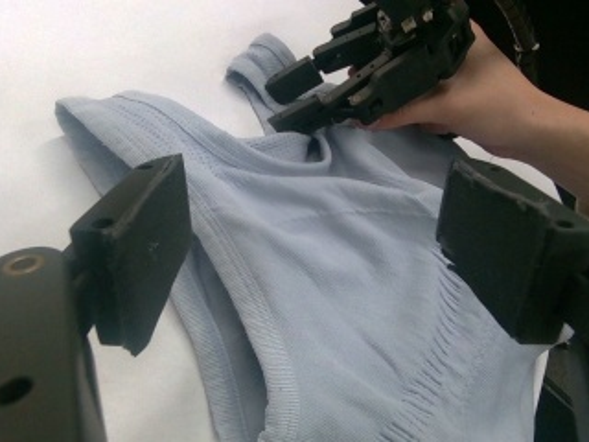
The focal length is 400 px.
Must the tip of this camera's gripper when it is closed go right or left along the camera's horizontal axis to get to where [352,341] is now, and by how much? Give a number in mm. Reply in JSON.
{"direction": "right", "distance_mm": 29}

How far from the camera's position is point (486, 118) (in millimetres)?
285

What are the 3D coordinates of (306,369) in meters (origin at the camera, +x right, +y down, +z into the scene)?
(0.006, 0.071, 0.191)

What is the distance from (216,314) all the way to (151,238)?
115mm

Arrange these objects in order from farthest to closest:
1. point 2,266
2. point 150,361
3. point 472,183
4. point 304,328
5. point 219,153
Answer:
point 219,153 > point 304,328 > point 150,361 > point 472,183 > point 2,266

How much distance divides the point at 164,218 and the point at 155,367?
10.6 cm

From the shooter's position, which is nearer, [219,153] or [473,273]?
[473,273]

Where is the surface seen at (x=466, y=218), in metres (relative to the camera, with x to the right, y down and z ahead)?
(0.042, -0.001, 0.099)

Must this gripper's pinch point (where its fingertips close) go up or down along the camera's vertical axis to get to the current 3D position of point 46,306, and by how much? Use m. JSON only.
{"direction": "down", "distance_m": 0.018}

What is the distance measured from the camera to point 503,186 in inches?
3.46

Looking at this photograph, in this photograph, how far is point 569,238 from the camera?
0.074 meters

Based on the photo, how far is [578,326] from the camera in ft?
0.243

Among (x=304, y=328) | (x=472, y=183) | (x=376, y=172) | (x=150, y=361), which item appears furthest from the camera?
(x=376, y=172)

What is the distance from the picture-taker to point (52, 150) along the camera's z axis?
0.214 metres

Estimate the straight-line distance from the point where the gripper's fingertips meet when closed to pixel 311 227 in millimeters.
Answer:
137

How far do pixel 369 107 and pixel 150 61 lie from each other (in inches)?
6.43

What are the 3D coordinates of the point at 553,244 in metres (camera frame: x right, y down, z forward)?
(0.048, 0.004, 0.074)

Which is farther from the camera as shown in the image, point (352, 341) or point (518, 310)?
point (352, 341)

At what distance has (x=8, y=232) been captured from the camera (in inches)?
7.06

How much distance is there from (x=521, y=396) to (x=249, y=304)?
0.189 m

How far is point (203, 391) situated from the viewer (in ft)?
0.575

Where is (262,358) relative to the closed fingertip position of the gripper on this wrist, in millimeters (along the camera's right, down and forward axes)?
(-17, 66, 70)

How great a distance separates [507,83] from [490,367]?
0.626ft

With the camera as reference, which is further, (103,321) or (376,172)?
(376,172)

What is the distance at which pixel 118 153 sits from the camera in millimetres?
195

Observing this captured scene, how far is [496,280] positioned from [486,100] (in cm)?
23.1

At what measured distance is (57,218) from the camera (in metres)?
0.193
